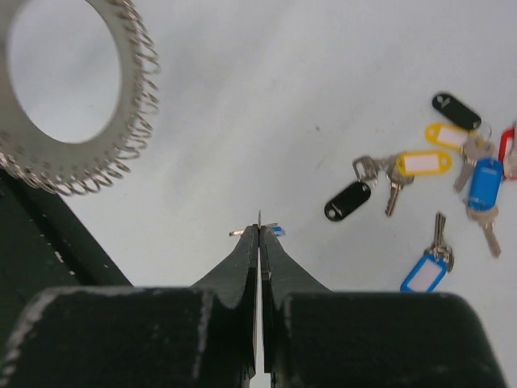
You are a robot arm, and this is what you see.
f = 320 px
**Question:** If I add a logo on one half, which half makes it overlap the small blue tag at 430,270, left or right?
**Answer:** right

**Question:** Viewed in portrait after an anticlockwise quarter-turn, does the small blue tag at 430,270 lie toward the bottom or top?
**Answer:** top

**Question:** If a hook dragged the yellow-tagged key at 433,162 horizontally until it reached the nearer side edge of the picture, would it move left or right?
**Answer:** right

